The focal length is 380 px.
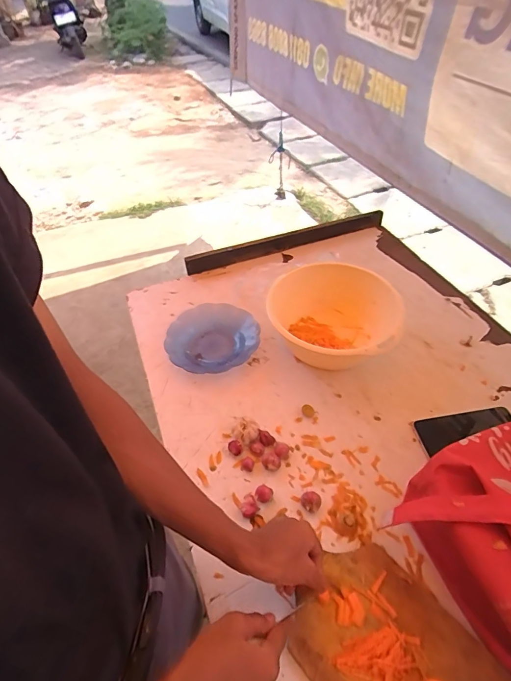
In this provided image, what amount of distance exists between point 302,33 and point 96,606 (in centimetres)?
189.8

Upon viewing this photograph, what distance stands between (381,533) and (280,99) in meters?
1.854

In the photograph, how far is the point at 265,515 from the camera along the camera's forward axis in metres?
0.552

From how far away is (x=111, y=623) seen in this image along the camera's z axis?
0.262 metres

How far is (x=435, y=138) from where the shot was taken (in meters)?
1.066

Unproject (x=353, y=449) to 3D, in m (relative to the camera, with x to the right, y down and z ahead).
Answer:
(0.157, 0.176, 0.617)

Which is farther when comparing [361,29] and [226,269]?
[361,29]

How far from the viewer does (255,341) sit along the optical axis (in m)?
0.736

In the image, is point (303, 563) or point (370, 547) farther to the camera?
point (370, 547)

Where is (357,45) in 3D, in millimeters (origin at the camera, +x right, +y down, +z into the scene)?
(339, -981, 1278)

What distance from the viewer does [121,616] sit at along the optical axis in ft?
0.884

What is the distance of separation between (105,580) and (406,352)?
2.089ft

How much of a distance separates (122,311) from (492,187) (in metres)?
1.760

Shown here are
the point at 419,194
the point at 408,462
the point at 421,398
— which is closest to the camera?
the point at 408,462

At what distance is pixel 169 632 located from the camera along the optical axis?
39.0cm

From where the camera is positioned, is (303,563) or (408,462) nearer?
(303,563)

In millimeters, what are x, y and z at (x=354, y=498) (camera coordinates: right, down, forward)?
(146, 232, 564)

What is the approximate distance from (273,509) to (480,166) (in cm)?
96.1

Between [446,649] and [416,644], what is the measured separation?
0.036m

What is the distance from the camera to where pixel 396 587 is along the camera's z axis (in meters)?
0.474

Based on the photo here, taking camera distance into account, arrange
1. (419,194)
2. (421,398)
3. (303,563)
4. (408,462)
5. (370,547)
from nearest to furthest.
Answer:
(303,563) → (370,547) → (408,462) → (421,398) → (419,194)

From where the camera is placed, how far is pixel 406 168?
3.780 feet

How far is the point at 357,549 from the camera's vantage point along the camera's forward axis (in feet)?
1.653
